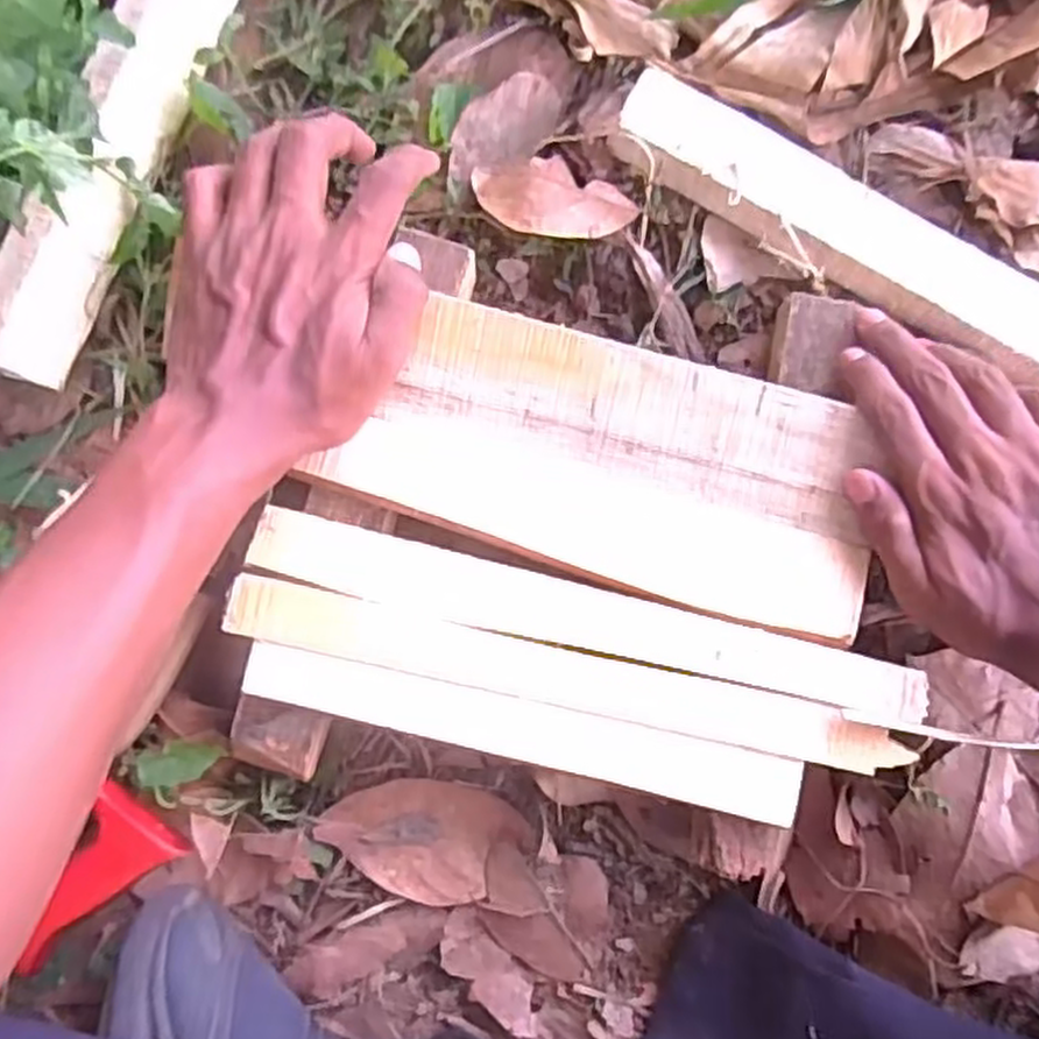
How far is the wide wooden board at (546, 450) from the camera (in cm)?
39.4
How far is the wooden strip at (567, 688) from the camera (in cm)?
39.0
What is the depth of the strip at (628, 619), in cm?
39.0
